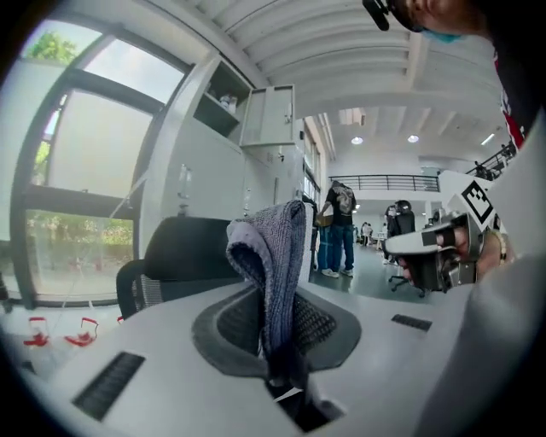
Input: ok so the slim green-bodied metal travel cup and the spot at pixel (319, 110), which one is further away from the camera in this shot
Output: No slim green-bodied metal travel cup in view, so I can't say.
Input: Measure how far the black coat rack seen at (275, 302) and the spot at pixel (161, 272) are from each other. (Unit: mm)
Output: I can't find the black coat rack in this picture.
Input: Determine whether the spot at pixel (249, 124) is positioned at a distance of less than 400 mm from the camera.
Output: Nope
